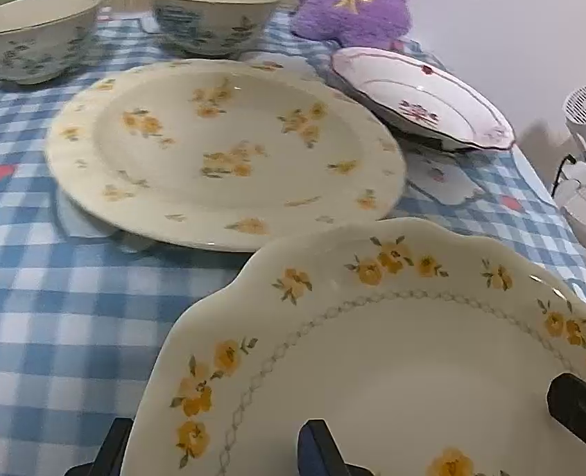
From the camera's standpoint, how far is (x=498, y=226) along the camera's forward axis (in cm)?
28.9

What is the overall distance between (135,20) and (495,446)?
0.529m

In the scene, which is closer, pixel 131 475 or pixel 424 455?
pixel 131 475

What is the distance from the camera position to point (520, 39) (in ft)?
1.925

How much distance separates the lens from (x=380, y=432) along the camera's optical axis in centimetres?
13.0

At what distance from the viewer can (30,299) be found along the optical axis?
169 mm

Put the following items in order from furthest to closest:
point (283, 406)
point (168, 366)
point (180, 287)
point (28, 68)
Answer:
point (28, 68) > point (180, 287) > point (283, 406) > point (168, 366)

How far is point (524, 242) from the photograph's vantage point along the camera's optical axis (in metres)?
0.288

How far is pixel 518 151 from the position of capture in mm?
392

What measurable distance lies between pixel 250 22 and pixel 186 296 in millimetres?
270

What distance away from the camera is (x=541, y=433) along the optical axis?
0.457ft

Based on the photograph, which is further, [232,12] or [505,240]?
[232,12]

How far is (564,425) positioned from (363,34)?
44.8 cm

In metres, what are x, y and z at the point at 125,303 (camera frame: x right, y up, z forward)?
(-0.075, -0.028, 0.180)

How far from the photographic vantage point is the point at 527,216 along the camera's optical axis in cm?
31.3

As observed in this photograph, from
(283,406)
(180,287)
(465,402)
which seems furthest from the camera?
(180,287)

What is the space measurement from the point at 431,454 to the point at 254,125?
23.6cm

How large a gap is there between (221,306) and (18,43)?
0.281 metres

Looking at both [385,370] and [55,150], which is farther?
[55,150]

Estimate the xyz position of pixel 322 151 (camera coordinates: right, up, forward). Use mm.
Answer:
(20, 57, 275)

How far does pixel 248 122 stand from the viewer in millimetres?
295

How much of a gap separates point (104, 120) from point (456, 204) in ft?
0.792

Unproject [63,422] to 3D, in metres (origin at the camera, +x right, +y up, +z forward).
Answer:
(-0.088, -0.069, 0.135)
